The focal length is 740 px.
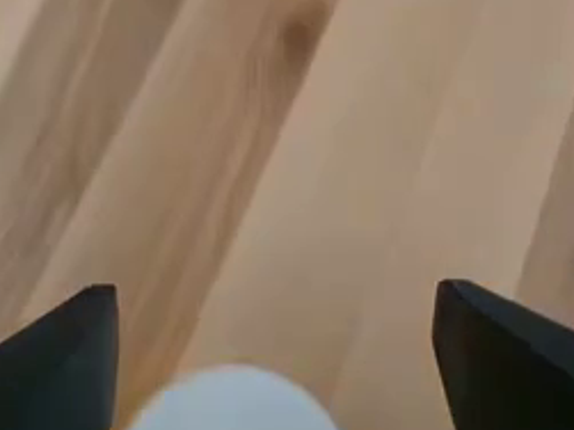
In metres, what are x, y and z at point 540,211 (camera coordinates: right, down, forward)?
(0.080, -0.001, 0.246)

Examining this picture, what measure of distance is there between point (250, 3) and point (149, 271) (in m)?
0.089

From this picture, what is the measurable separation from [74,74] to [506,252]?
14.2cm

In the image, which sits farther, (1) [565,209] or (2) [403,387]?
(1) [565,209]

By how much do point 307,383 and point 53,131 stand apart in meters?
0.100

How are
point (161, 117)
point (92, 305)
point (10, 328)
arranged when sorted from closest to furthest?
point (92, 305)
point (10, 328)
point (161, 117)

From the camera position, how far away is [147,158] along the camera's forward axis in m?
0.208

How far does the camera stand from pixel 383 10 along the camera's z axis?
0.242m

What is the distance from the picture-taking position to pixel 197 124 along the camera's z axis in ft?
0.704

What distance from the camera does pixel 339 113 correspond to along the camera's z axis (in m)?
0.230

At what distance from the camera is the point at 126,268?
0.200 meters

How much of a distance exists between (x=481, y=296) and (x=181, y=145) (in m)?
0.126

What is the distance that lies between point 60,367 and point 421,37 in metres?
0.196

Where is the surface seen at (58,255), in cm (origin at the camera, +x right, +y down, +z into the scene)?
(-6.2, 1.1, 19.5)

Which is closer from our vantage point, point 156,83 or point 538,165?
point 156,83

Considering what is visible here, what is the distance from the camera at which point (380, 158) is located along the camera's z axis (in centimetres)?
23.1

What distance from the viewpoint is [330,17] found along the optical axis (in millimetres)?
235

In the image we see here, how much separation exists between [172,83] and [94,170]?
0.035 metres

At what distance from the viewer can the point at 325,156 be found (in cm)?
22.6

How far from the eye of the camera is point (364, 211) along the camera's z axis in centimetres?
22.6

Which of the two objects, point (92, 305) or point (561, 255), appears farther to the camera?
point (561, 255)

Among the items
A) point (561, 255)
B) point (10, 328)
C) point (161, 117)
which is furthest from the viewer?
point (561, 255)

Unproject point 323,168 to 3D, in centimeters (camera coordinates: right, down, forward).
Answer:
(1.0, -1.4, 22.5)
